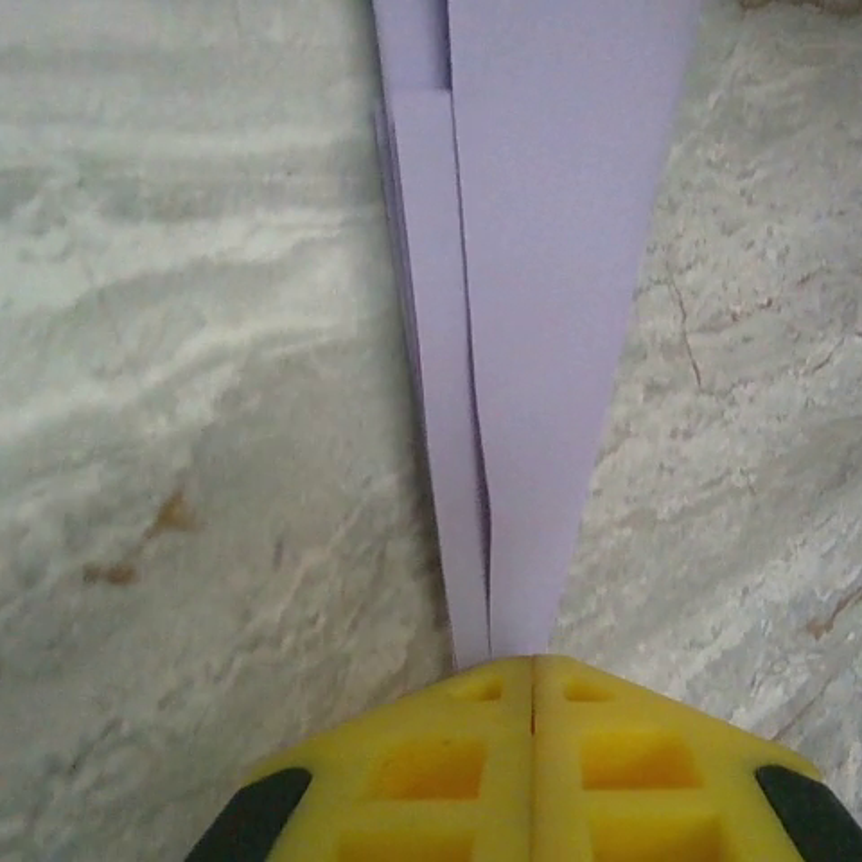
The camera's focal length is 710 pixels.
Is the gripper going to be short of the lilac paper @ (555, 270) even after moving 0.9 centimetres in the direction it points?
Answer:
yep
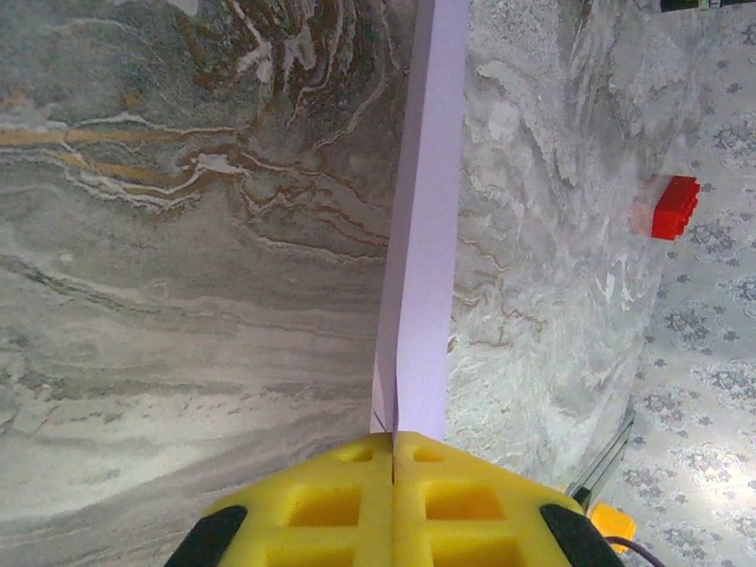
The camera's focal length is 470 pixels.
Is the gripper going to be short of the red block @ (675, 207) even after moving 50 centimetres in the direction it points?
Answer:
nope
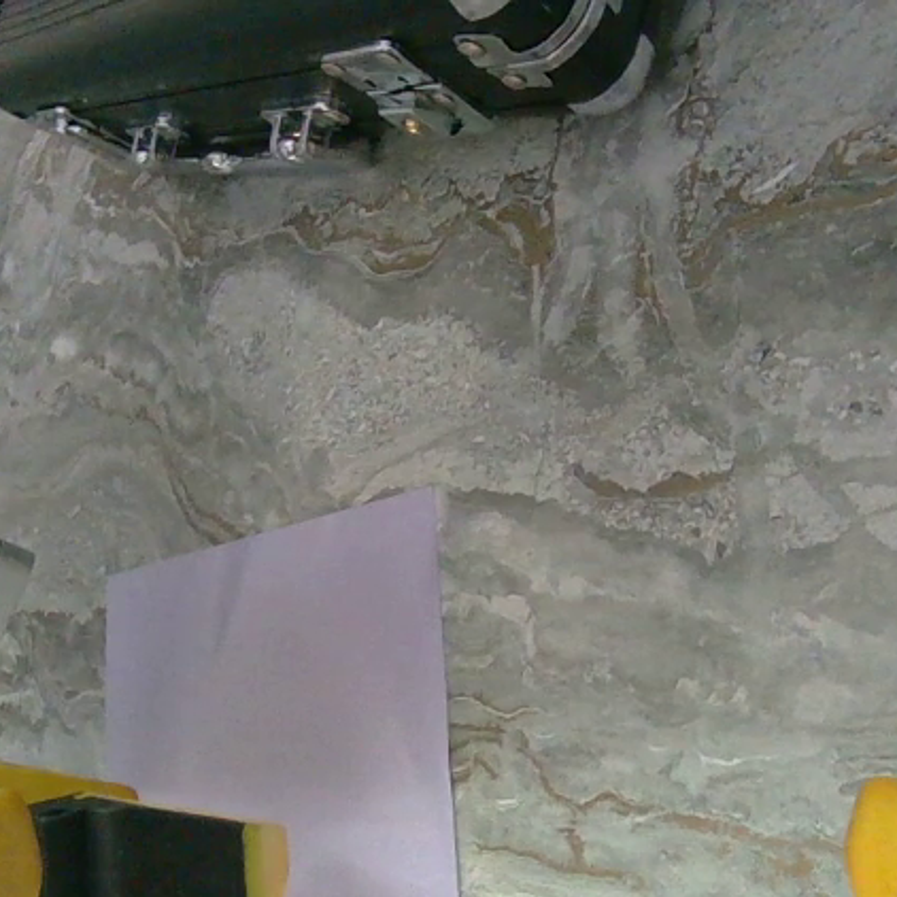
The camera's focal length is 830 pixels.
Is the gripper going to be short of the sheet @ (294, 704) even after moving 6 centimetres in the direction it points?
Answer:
yep
